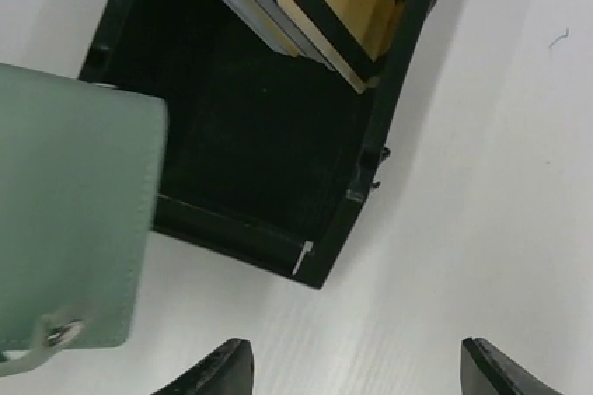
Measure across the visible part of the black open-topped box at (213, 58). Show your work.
True size ≈ 11.9 cm
Endpoints: (101, 21), (391, 118)
Apparent size = √((391 - 101)² + (118 - 21)²) = 306 px
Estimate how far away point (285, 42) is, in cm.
30.3
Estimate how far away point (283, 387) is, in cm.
32.0
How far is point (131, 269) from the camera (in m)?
0.174
